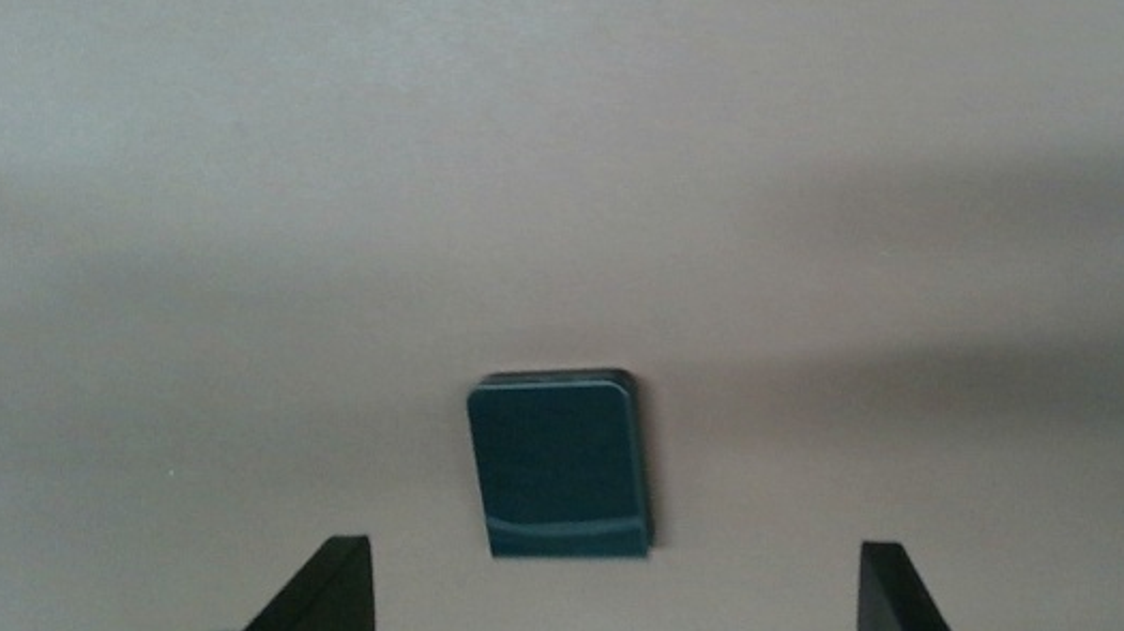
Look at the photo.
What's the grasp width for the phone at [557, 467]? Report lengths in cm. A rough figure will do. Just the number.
7
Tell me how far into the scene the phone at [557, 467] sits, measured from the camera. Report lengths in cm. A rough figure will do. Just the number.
36
